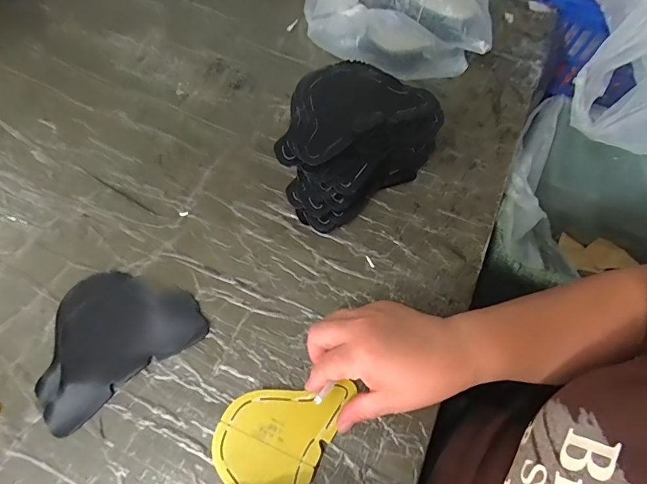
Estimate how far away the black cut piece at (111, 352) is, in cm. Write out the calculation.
Edge pixels: (39, 404), (191, 293)
Actual size ≈ 17.0 cm
Size in the image = √((191 − 39)² + (404 − 293)²) = 188 px
Focal length ≈ 400 px
Depth = focal length × actual size / size in the image = 400 × 17.0 / 188 = 36.2 cm
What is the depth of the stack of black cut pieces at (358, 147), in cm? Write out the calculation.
Edge pixels: (384, 72), (316, 231)
Actual size ≈ 17.8 cm
Size in the image = √((384 − 316)² + (231 − 72)²) = 173 px
Depth = focal length × actual size / size in the image = 400 × 17.8 / 173 = 41.2 cm
